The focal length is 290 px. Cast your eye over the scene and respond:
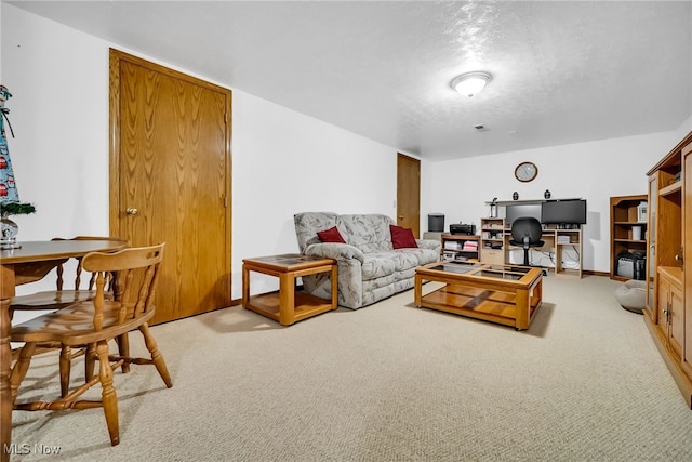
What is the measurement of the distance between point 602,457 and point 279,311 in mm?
2205

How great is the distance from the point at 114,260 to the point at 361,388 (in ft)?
4.22

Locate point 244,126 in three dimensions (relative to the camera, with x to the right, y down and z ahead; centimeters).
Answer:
(-108, -112, 312)

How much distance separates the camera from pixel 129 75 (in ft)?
7.62

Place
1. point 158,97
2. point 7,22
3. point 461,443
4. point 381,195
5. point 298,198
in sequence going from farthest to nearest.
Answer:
point 381,195 → point 298,198 → point 158,97 → point 7,22 → point 461,443

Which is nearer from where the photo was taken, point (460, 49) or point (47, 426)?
point (47, 426)

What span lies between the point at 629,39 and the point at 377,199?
132 inches

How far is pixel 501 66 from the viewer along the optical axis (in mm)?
2521

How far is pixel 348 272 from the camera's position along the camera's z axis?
9.36 ft

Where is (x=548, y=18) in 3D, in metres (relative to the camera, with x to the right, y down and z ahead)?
(1.33, -1.39, 1.92)

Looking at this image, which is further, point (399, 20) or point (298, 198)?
point (298, 198)

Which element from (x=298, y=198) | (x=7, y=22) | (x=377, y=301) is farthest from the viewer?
(x=298, y=198)

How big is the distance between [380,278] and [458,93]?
2.11 meters

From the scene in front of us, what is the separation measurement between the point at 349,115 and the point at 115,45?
237cm

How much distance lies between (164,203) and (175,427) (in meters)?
1.87

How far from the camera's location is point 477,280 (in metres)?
2.54

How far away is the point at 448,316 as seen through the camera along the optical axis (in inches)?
105

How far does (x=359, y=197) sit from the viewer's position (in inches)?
184

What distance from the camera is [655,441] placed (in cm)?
115

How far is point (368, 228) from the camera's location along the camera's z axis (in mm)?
4121

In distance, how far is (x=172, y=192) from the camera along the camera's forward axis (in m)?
2.57

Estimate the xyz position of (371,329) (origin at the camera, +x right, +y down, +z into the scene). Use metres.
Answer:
(0.21, 0.80, 2.37)

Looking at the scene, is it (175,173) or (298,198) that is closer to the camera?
(175,173)
